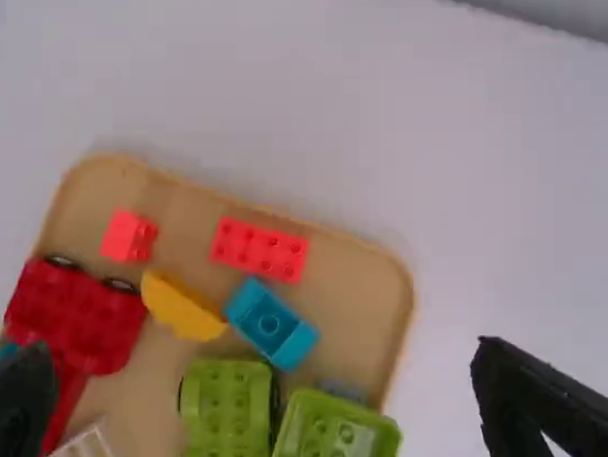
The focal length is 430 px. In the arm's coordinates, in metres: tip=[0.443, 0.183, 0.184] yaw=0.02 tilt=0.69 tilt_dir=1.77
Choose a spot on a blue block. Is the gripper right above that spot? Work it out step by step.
Blue block: pixel (272, 324)
Spot straight below the gripper: (308, 324)
Gap right in the image ≈ -0.023 m
Gap up in the image ≈ -0.001 m
Image right, in the arm's axes = (cos(yaw), sin(yaw)) = (cos(0.02), sin(0.02)) = (1.000, 0.020)
Image up, in the arm's axes = (-sin(yaw), cos(yaw)) = (-0.020, 1.000)
Move = gap right × image right + gap up × image up = -0.023 × (1.000, 0.020) + (-0.001) × (-0.020, 1.000) = (-0.023, -0.001) m
New position = tip + move = (0.443, 0.183) + (-0.023, -0.001) = (0.420, 0.182) m
Distance to move = √((-0.023)² + (-0.001)²) = 0.023 m
Lined up (within 0.02 m)? 0.023 ≥ 0.02, so no
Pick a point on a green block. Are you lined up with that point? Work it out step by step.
Green block: pixel (336, 435)
Spot straight below the gripper: (308, 324)
Gap right in the image ≈ 0.016 m
Gap up in the image ≈ -0.063 m
Image right, in the arm's axes = (cos(yaw), sin(yaw)) = (cos(0.02), sin(0.02)) = (1.000, 0.020)
Image up, in the arm's axes = (-sin(yaw), cos(yaw)) = (-0.020, 1.000)
Move = gap right × image right + gap up × image up = 0.016 × (1.000, 0.020) + (-0.063) × (-0.020, 1.000) = (0.017, -0.063) m
New position = tip + move = (0.443, 0.183) + (0.017, -0.063) = (0.460, 0.120) m
Distance to move = √(0.017² + (-0.063)²) = 0.065 m
Lined up (within 0.02 m)? 0.065 ≥ 0.02, so no
